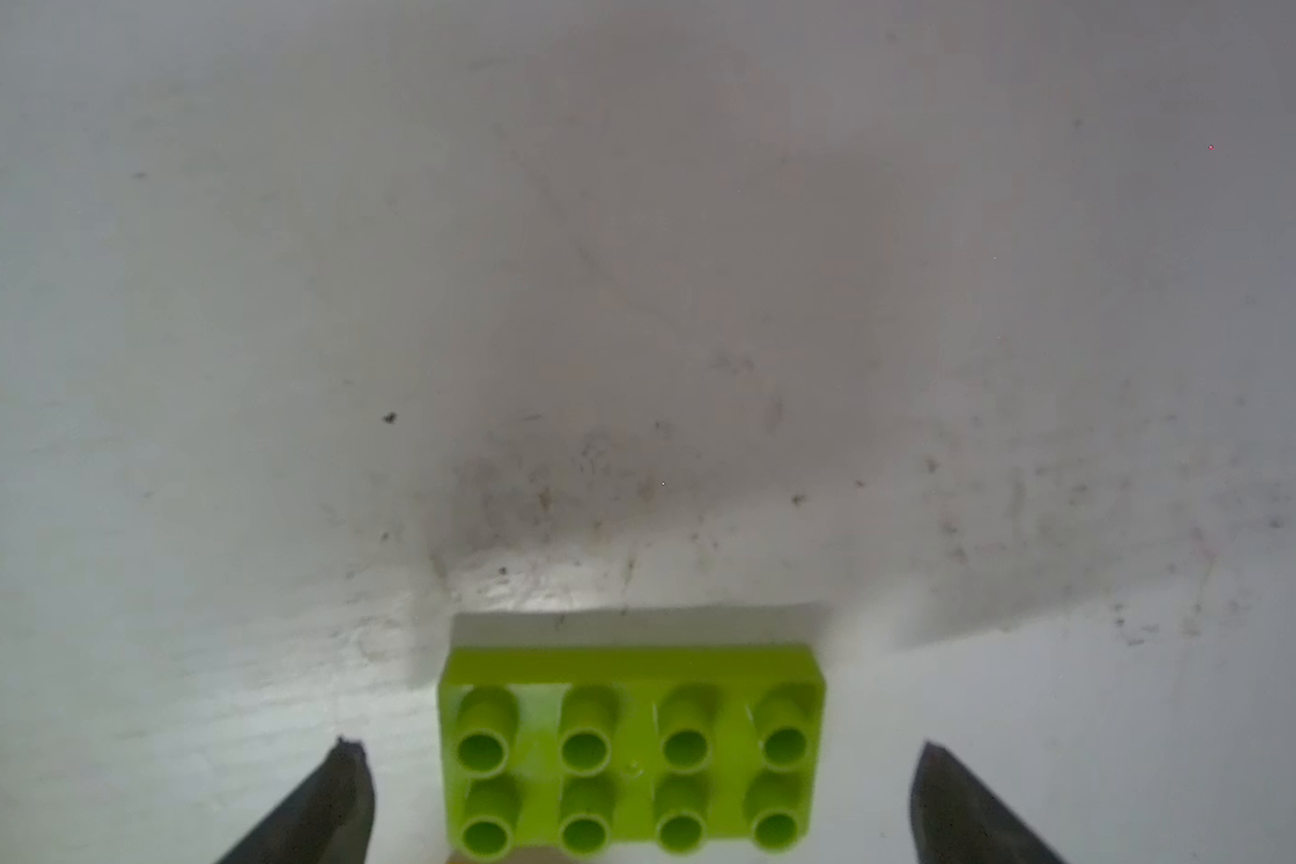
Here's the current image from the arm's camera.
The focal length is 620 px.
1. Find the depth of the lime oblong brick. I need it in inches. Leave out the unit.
4.1
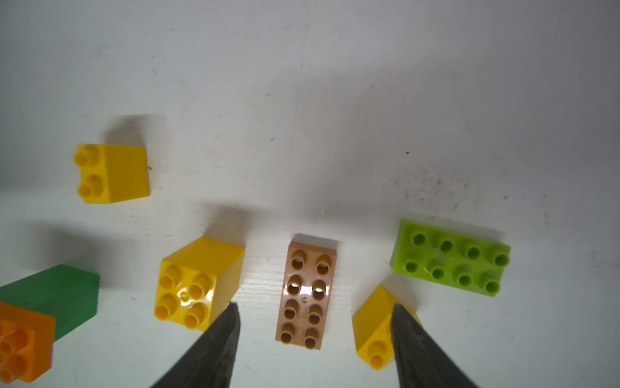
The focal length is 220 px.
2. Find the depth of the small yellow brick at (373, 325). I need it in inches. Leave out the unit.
5.1
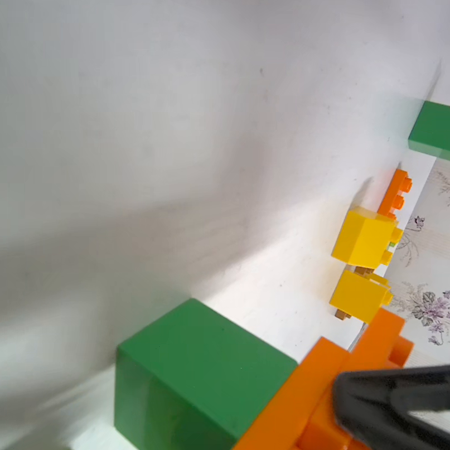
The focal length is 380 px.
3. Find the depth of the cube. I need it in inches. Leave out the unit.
3.8
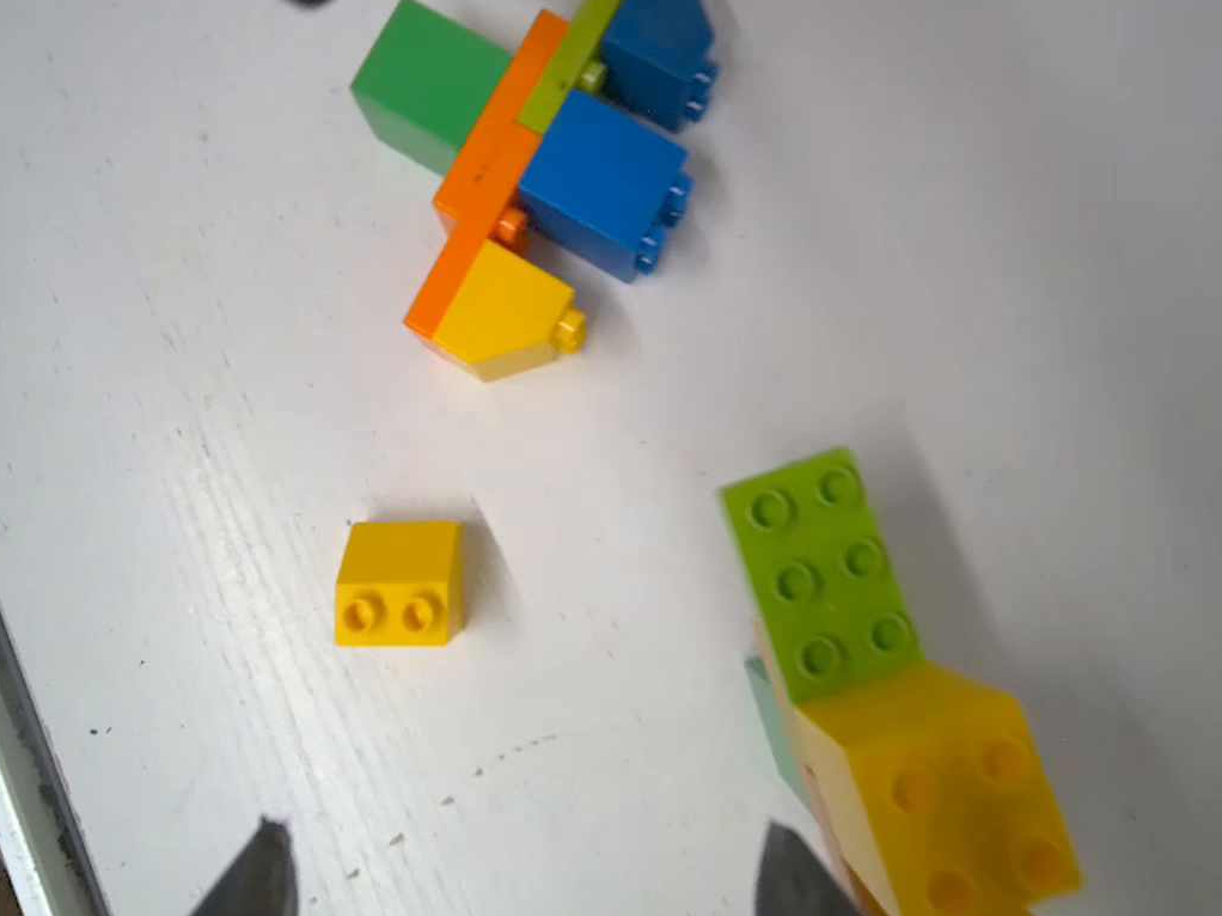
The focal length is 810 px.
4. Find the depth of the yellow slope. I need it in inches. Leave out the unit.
8.8
